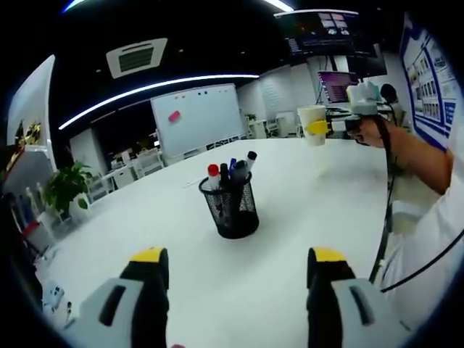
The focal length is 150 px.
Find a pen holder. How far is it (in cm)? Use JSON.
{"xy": [230, 203], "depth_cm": 22.5}
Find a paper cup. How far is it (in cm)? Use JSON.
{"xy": [309, 114], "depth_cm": 30.1}
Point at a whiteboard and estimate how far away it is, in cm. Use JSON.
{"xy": [208, 119], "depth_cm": 139.6}
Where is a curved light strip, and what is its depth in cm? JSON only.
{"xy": [239, 76], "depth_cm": 459.6}
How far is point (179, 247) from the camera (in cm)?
25.7
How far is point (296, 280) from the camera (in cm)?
14.6
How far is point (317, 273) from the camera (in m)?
0.066
